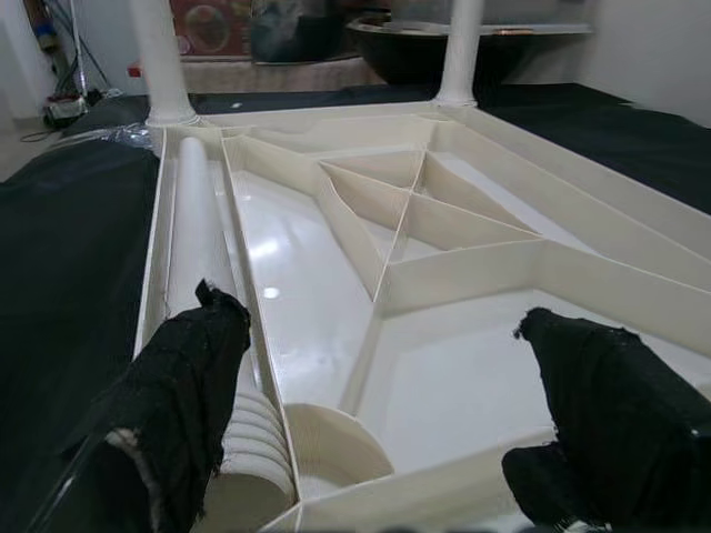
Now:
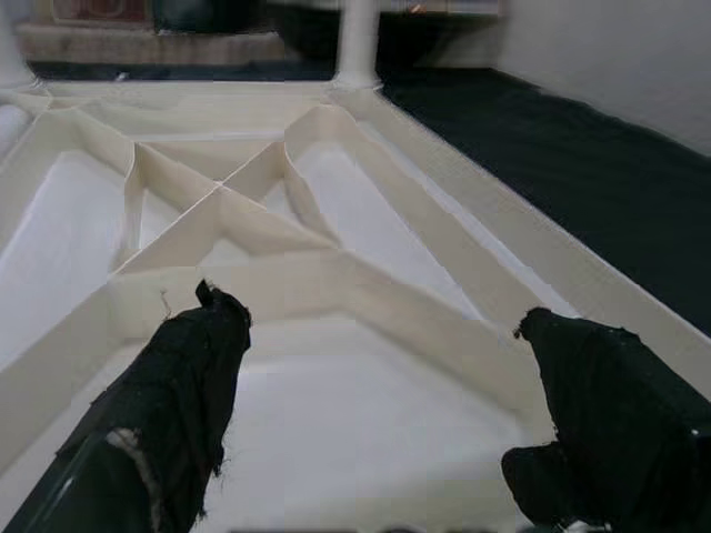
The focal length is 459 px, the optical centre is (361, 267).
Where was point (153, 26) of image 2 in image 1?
[251, 58]
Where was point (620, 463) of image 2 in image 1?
on the gripper
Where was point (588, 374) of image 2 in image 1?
on the gripper
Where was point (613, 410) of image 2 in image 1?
on the gripper
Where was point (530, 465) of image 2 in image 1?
on the gripper
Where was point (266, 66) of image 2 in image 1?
[361, 90]
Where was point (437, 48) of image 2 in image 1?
[520, 66]
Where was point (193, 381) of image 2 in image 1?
on the gripper
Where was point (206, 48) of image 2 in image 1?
[295, 75]
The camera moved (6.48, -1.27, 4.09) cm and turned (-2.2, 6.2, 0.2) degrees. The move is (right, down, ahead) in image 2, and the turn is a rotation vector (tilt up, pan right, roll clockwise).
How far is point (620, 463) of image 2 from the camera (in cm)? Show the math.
Match in image 1: it moves with the camera, so can't triangulate
Estimated depth ≈ 7.1 cm
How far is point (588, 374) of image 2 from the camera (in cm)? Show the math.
Match in image 1: it moves with the camera, so can't triangulate
Estimated depth ≈ 7.9 cm
